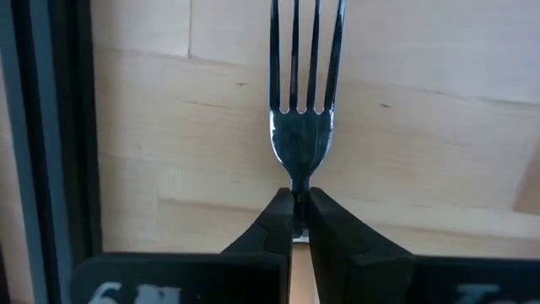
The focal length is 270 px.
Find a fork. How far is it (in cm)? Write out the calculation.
Location: (300, 130)
Edge pixels: (269, 116), (333, 121)
Size in pixels = √((333 - 269)² + (121 - 116)²) = 64 px
Real size ≈ 2.4 cm
Distance from the camera = focal length · real size / size in pixels = 270 · 2.4 / 64 = 10.1 cm
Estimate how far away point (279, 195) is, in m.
0.097
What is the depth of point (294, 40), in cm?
10.0
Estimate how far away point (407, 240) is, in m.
0.126
